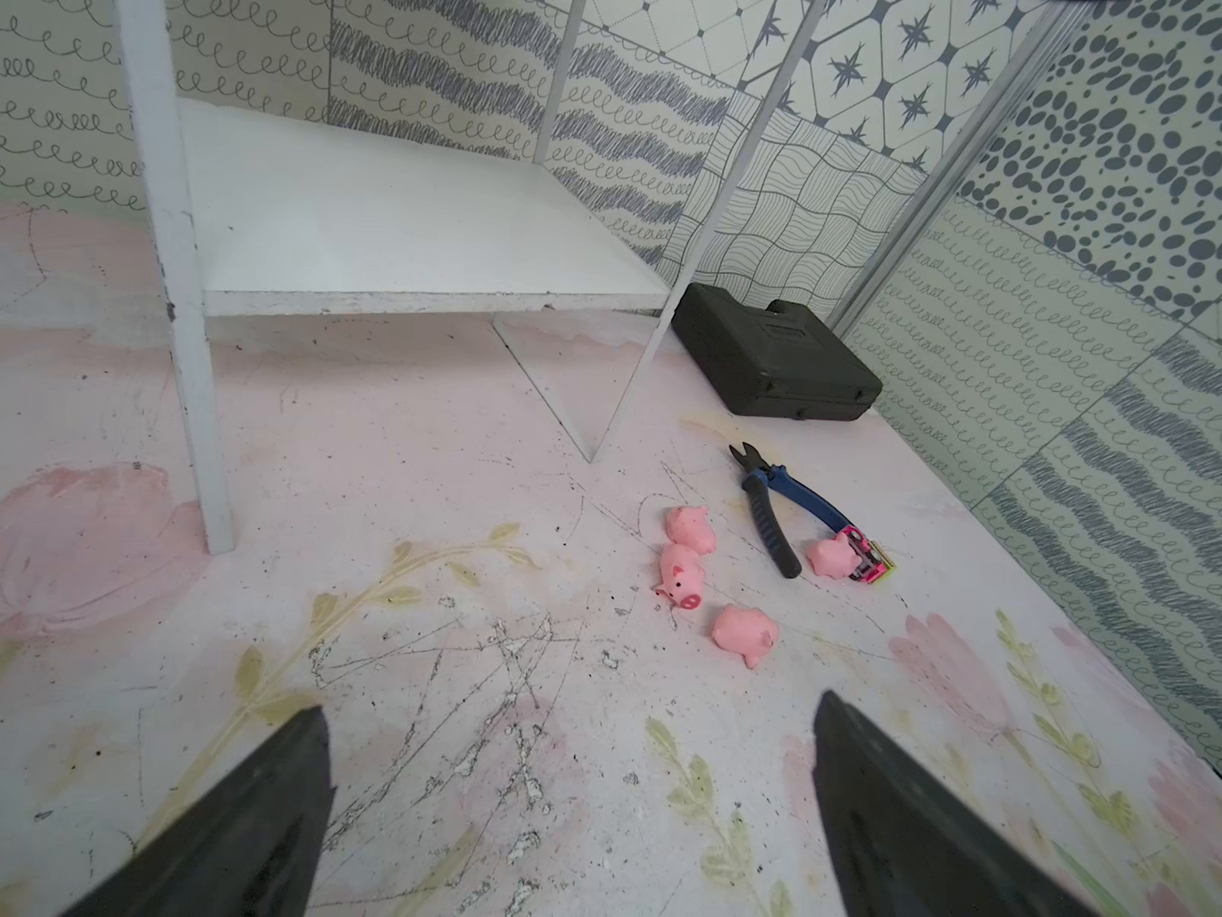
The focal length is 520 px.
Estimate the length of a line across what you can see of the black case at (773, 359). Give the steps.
Physical size ≈ 26.0 cm
Edges: (683, 341), (880, 381)
Size in the image = √((880 - 683)² + (381 - 341)²) = 201 px
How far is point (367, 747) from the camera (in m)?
0.260
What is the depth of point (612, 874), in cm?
25.8
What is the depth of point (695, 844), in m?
0.281
